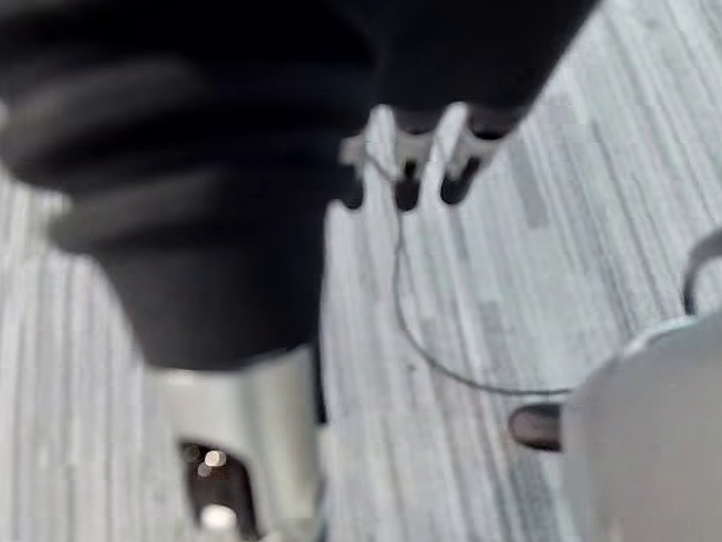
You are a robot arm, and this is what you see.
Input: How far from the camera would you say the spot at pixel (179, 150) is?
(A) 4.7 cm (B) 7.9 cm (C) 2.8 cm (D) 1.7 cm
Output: A
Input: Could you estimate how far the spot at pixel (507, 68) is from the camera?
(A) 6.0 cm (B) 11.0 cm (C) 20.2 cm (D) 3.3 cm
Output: A
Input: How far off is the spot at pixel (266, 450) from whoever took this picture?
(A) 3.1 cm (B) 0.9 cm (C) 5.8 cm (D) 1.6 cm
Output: C
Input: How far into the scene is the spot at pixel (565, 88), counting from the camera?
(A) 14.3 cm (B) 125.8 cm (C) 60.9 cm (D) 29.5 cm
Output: C
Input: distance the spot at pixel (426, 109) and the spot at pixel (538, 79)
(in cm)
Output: 2.3 cm
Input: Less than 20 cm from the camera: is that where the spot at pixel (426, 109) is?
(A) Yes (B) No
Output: A
